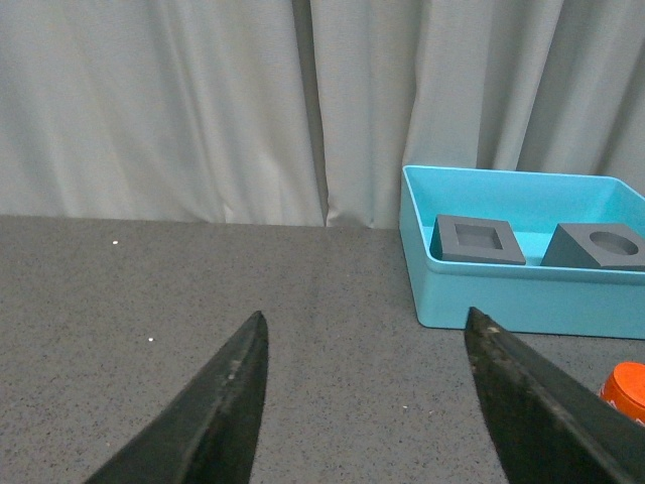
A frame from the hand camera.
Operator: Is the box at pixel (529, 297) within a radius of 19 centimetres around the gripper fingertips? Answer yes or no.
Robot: No
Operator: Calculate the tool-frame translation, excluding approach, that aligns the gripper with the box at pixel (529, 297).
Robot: Right 21.1 centimetres and down 19.2 centimetres
